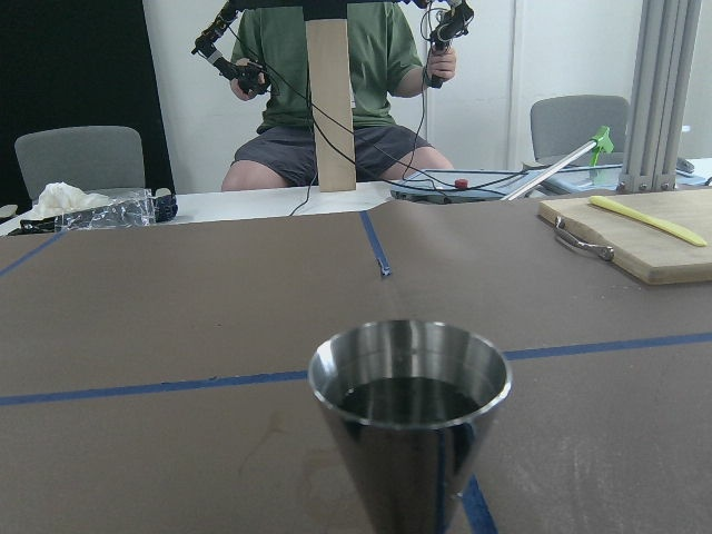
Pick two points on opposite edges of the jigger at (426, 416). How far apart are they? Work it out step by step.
Real size ≈ 4.5 cm
Opposite edges: (385, 321), (460, 491)
Size in the image = √((460 - 385)² + (491 - 321)²) = 186 px
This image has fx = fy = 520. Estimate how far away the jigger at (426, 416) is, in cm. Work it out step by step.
Distance = focal length × real size / size in the image = 520 × 4.5 / 186 = 12.6 cm
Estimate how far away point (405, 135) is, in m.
1.570
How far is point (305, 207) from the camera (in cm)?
119.0
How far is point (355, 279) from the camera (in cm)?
48.5
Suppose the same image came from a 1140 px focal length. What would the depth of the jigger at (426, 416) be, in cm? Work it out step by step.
Distance = focal length × real size / size in the image = 1140 × 4.5 / 186 = 27.6 cm
